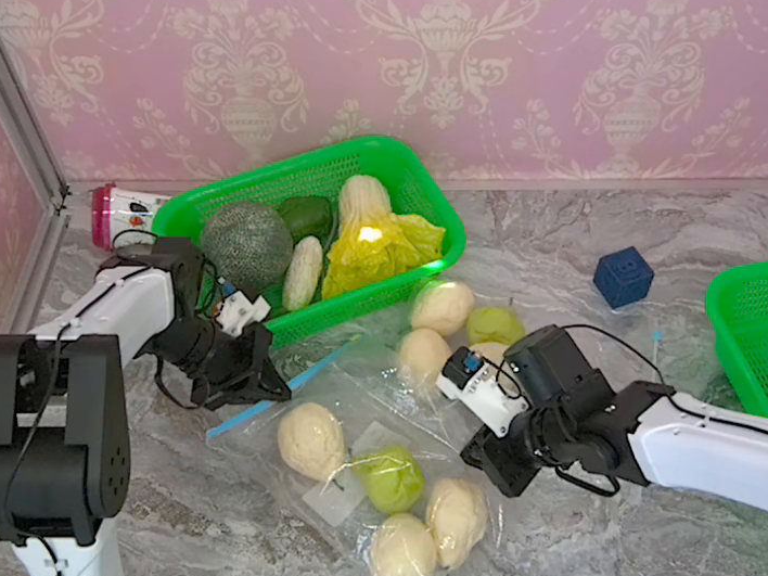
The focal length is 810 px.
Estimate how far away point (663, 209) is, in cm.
120.0
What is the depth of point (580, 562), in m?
0.872
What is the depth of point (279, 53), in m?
1.074
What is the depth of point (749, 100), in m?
1.140
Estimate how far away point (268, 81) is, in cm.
111.1
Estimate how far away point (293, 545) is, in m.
0.886
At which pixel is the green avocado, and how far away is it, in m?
(316, 216), 1.116 m
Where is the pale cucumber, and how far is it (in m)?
(304, 271), 1.072 m
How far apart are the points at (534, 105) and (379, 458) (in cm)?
55.6
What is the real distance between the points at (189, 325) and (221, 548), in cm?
25.6
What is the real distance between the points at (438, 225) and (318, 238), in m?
0.172
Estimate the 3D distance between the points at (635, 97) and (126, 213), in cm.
72.3
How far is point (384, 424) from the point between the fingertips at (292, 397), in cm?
11.3
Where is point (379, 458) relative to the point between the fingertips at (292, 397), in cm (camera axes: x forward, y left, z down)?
-7.6, -10.3, 5.3
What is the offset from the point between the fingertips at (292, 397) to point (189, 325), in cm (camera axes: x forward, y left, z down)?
-11.3, 9.1, -9.3
